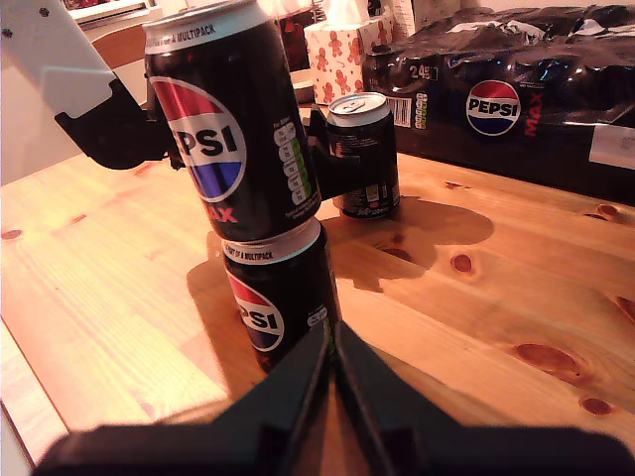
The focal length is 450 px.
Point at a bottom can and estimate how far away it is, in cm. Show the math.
Location: (279, 302)
Edges: (239, 307), (334, 283)
Apparent size = sqrt((334 - 239)^2 + (307 - 283)^2) = 98 px
Real size: about 6.1 cm
Depth = focal length * real size / apparent size = 450 * 6.1 / 98 = 28.0 cm
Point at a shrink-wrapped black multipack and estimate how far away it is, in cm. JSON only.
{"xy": [516, 99], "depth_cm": 44.0}
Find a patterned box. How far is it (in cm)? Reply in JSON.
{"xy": [342, 51], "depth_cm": 70.1}
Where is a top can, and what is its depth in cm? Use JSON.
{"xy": [233, 130], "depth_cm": 20.4}
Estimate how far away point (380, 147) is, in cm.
41.5
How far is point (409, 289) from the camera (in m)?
0.37
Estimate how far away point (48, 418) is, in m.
0.32
